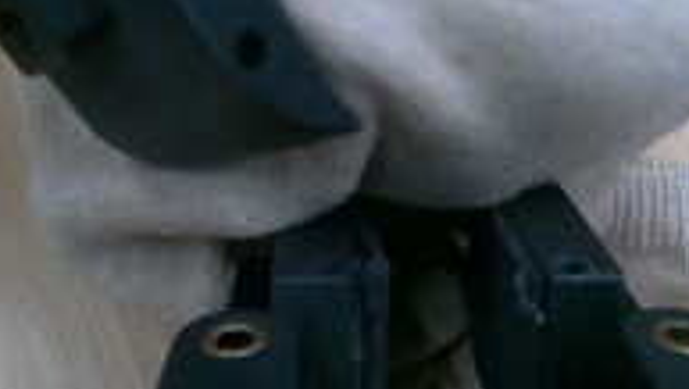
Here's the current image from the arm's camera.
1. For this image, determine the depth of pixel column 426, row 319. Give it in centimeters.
around 9.3 centimeters
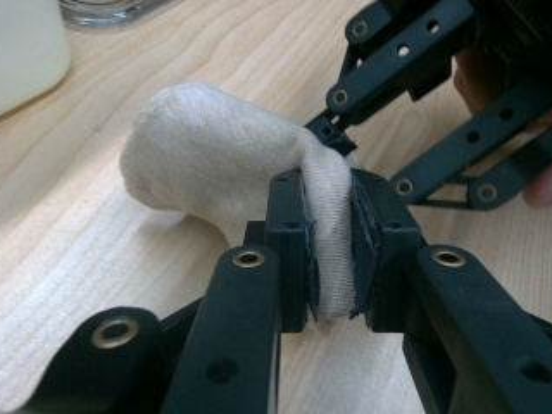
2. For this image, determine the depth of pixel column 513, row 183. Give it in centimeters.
around 10.0 centimeters
